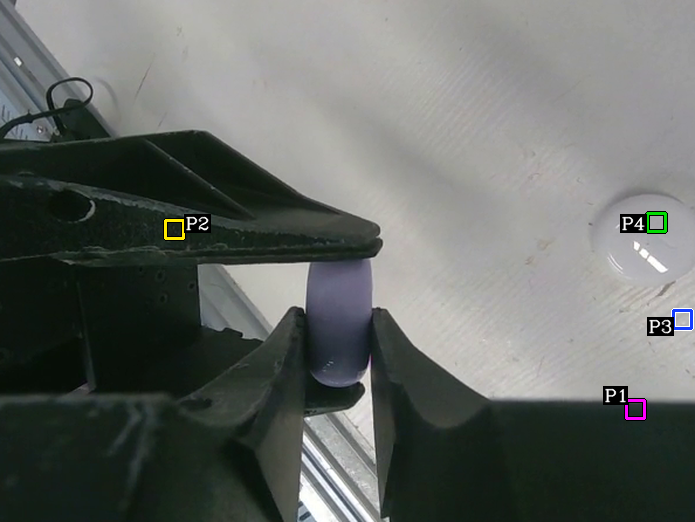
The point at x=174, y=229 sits 12 cm from the camera.
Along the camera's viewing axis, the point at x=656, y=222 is 24 cm out.
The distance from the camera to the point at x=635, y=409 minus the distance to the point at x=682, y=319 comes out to -22 cm.
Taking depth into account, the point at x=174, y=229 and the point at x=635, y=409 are 11 cm apart.
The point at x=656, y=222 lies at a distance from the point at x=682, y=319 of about 6 cm.
